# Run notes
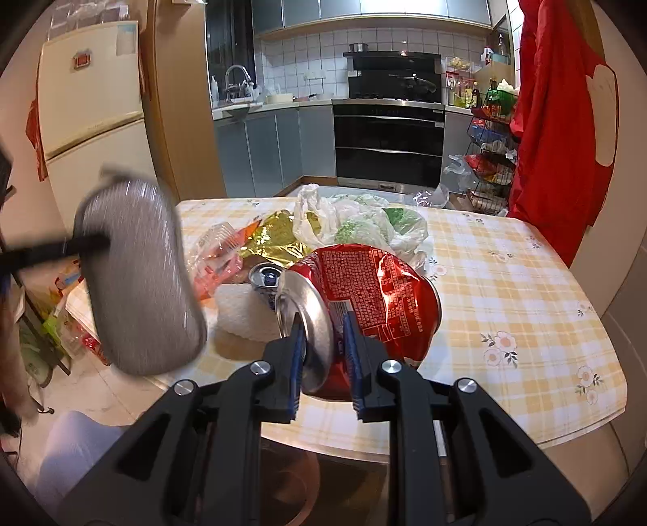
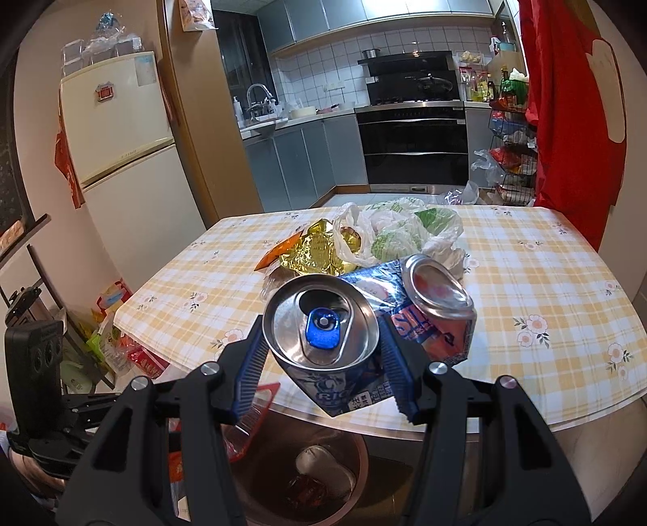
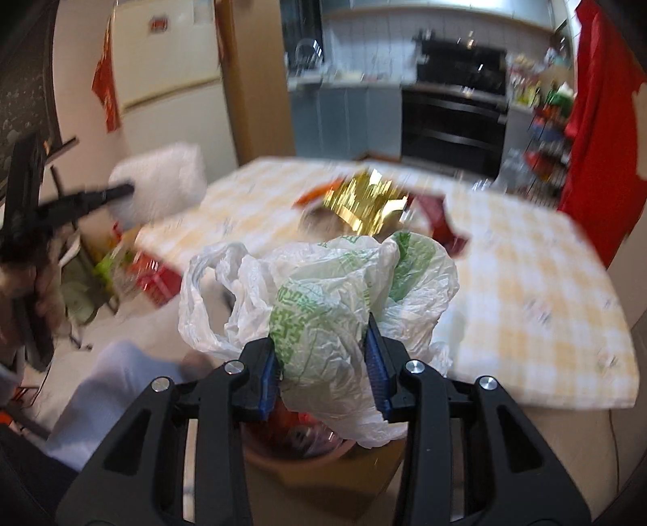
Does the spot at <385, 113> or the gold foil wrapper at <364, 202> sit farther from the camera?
the spot at <385, 113>
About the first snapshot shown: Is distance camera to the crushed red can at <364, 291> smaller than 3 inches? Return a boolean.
false
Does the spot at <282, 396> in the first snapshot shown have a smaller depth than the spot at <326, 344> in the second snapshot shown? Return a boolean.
true
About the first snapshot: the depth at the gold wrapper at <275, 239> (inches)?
14.7 inches
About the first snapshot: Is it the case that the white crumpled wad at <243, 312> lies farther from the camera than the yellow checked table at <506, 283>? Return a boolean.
false
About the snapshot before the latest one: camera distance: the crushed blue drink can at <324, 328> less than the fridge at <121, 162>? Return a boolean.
true
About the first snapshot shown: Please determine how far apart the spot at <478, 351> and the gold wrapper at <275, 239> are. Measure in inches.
13.2 inches
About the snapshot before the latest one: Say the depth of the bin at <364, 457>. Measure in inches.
10.6 inches
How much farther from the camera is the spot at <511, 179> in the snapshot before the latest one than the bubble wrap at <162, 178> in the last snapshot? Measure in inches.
36.1 inches
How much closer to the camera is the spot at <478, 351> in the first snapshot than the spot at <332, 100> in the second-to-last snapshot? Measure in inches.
80.9 inches
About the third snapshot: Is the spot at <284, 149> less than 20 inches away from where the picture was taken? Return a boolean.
false
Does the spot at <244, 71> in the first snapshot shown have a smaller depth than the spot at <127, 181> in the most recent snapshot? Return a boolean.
false
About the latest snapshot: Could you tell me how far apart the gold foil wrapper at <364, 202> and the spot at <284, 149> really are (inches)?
39.3 inches
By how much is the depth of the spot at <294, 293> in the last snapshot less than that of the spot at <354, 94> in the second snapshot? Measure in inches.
81.6 inches
